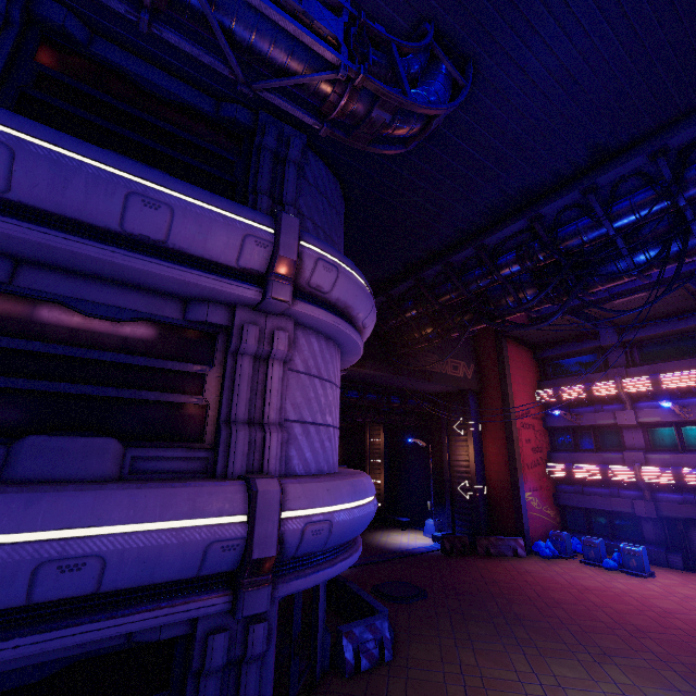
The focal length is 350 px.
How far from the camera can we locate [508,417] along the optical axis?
21.1 m

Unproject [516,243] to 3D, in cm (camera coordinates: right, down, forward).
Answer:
(597, -373, 1236)

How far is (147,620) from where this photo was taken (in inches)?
168

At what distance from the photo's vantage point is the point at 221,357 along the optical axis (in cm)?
636

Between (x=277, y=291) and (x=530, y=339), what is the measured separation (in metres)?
21.9

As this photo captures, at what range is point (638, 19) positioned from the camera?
6.26 meters

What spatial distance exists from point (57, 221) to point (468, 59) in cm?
782

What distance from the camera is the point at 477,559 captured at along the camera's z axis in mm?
17953

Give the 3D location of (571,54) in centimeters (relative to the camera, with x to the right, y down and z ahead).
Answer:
(439, -576, 684)

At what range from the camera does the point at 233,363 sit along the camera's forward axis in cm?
624

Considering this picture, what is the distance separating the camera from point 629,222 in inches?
383

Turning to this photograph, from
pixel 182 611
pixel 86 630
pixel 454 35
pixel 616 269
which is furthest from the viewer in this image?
pixel 616 269

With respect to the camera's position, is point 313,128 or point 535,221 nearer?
point 313,128

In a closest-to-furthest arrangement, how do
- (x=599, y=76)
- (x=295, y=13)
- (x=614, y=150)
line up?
(x=295, y=13) → (x=599, y=76) → (x=614, y=150)

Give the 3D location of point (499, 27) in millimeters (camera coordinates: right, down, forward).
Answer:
(2801, -5914, 6426)

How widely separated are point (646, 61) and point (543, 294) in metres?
6.30

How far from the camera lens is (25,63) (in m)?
5.66

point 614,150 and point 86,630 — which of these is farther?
point 614,150

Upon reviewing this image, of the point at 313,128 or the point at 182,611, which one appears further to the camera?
the point at 313,128

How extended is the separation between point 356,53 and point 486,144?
4948 mm

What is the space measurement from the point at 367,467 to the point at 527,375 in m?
15.0

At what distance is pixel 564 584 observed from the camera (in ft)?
48.1

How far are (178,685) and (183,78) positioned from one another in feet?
35.7
